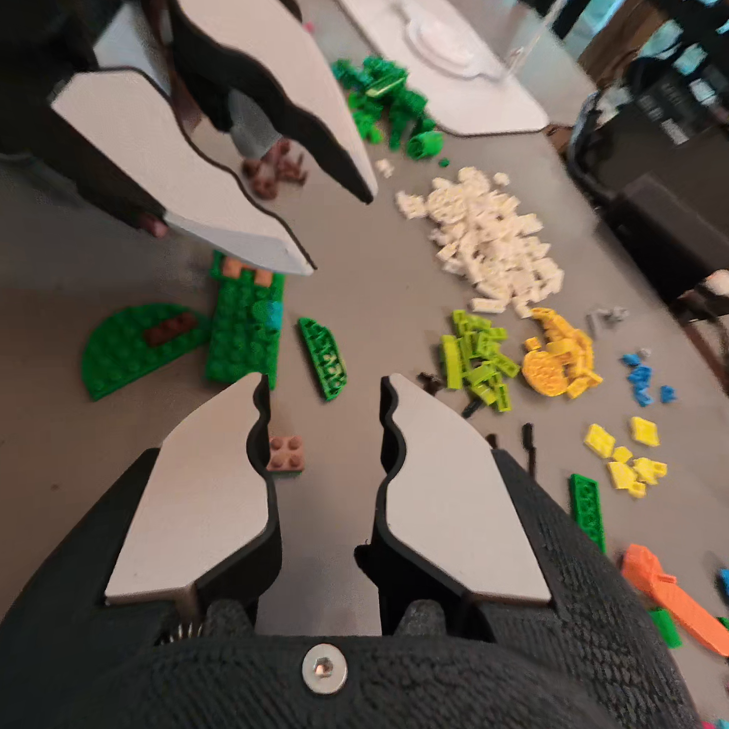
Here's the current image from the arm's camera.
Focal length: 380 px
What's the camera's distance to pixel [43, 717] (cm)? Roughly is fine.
4

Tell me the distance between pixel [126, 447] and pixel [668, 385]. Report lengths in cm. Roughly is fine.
37

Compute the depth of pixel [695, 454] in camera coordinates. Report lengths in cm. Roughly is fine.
29

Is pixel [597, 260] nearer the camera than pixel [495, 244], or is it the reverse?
pixel [495, 244]

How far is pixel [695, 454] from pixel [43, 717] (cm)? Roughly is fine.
36

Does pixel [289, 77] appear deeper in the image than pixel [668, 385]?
No

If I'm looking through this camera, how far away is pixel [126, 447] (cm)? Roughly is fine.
15

